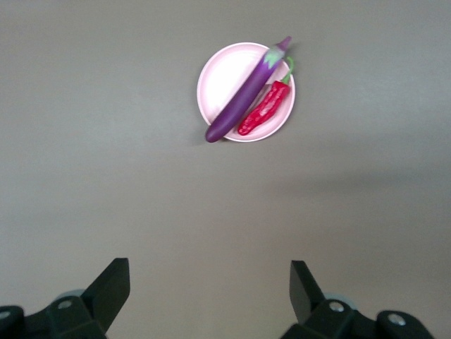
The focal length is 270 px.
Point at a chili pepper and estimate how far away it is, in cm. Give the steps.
Pixel: (266, 109)
Edge pixels: (246, 134), (293, 69)
Size in the image = sqrt((293 - 246)^2 + (134 - 69)^2) = 80 px
Actual size ≈ 15.9 cm
Distance from the camera = focal length * actual size / size in the image = 270 * 15.9 / 80 = 53.7 cm
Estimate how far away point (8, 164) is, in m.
0.640
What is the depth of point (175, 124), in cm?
60.4
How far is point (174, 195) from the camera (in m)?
0.629
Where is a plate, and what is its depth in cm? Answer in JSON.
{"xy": [229, 67], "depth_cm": 57.1}
